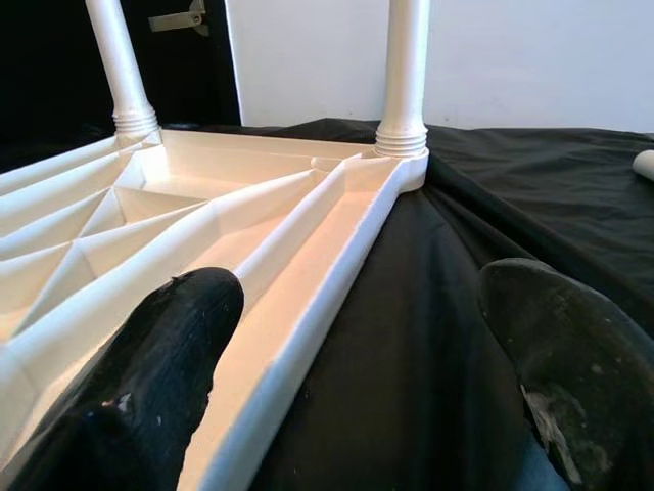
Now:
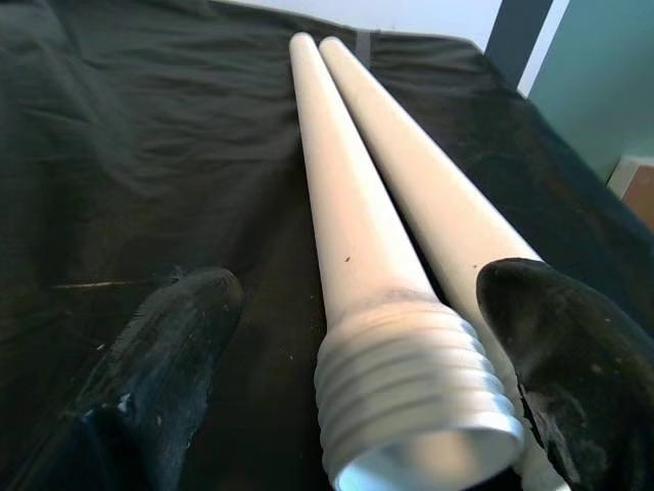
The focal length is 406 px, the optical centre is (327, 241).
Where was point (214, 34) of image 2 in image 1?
[551, 164]
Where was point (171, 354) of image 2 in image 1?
on the gripper
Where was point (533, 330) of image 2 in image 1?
on the gripper
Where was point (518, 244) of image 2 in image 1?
out of view
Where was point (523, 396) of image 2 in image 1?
on the gripper
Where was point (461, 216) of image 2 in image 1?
out of view
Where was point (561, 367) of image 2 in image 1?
on the gripper
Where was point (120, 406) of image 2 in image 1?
on the gripper
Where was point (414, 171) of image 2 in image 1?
out of view
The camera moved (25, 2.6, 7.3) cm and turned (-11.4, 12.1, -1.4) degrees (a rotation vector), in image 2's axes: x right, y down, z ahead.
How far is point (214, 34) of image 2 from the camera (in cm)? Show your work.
Match in image 1: (551, 164)
Lens distortion: small
Without the rotation = (551, 164) rotated by (11.4, -12.1, 1.4) degrees = (461, 91)
Parallax in x = 461 - 214 = 247 px
Pixels from centre = 461 - 327 = 134 px
Depth = (focal length * move right - pixels from centre * move ahead) / parallax = (406 * 25 - 134 * 7.3) / 247 = (10150 - 978.2) / 247 = 9171.8 / 247 = 37.1 cm
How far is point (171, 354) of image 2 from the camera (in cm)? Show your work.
Match in image 1: it moves with the camera, so can't triangulate
Depth ≈ 6.5 cm
